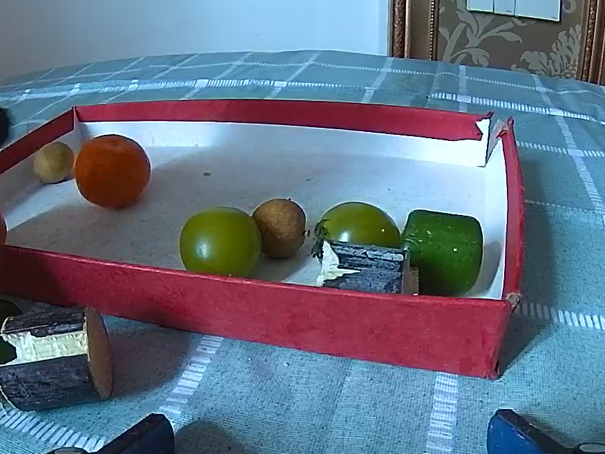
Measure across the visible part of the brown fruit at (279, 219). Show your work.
Physical size ≈ 2.7 cm
Edge pixels: (273, 198), (291, 256)
Apparent size = √((291 − 273)² + (256 − 198)²) = 61 px
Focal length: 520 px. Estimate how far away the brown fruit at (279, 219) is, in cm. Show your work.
Depth = focal length × physical size / apparent size = 520 × 2.7 / 61 = 23.0 cm
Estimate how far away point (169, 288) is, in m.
0.178
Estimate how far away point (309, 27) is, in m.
0.842
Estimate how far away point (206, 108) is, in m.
0.337
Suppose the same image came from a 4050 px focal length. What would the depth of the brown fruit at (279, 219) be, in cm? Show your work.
Depth = focal length × physical size / apparent size = 4050 × 2.7 / 61 = 179.3 cm
